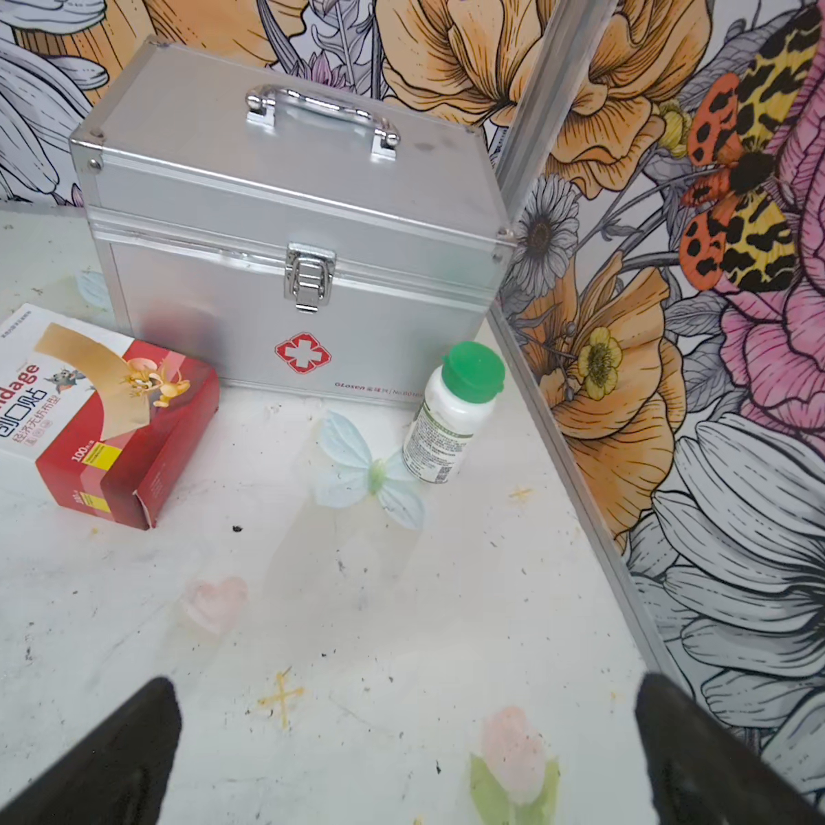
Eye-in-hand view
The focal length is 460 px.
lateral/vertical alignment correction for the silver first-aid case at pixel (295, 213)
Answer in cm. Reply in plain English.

That's 6.6 cm left and 7.3 cm up.

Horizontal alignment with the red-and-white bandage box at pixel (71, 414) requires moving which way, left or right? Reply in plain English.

Left for the red-and-white bandage box.

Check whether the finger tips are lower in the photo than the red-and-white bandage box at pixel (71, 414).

Yes.

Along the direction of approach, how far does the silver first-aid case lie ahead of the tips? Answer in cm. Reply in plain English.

Estimated 22.8 cm.

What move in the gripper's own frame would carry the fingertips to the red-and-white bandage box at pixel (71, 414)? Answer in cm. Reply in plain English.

It's 20.2 cm left, 2.7 cm down and 18.7 cm forward.

